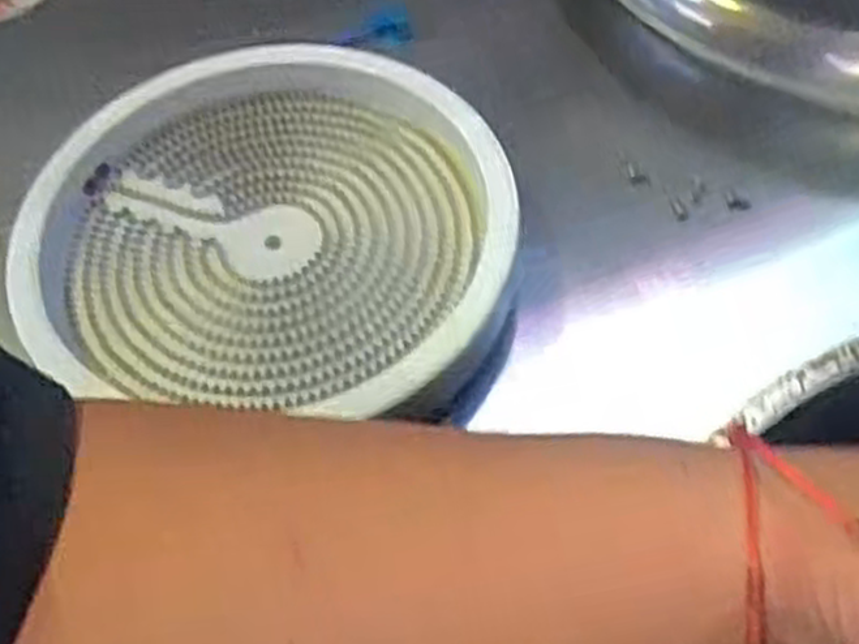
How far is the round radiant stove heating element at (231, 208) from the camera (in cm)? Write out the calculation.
Opposite edges: (9, 233), (519, 230)
Actual size ≈ 20.3 cm
Size in pixels = √((519 − 9)² + (233 − 230)²) = 510 px
Focal length ≈ 1040 px
Distance from the camera = focal length × actual size ÷ size in pixels = 1040 × 20.3 ÷ 510 = 41.4 cm
